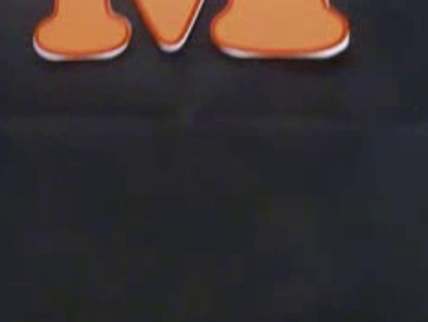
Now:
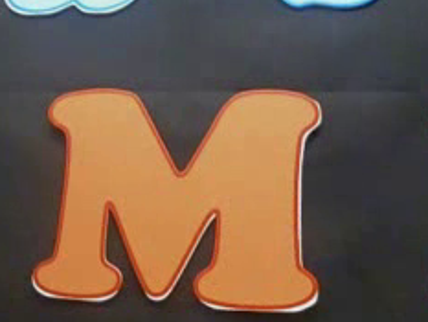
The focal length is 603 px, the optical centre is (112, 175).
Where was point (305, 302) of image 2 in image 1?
[335, 45]
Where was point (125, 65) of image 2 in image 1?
out of view
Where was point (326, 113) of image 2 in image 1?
out of view
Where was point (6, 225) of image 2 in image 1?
out of view
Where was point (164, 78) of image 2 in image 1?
out of view
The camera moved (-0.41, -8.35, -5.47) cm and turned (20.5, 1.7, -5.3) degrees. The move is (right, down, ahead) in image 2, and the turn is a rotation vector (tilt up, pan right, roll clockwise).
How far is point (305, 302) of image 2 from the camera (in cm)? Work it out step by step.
Match in image 1: (335, 45)
Lens distortion: too large to triangulate
Depth by eye ≈ 72.1 cm
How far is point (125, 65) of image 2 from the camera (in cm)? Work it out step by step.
Match in image 1: out of view, so can't triangulate
Depth by eye ≈ 89.8 cm
